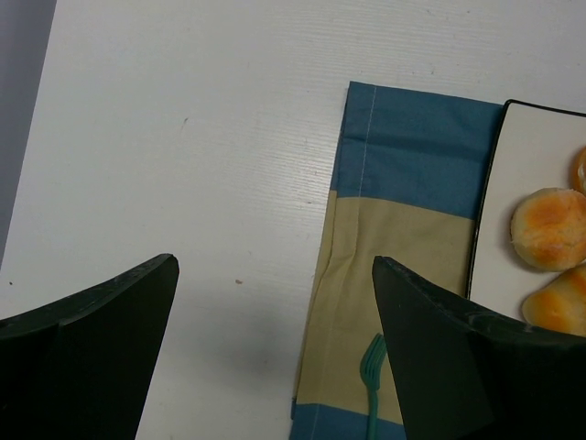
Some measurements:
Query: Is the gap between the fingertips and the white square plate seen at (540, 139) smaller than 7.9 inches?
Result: Nope
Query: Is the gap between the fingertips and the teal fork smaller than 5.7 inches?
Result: Nope
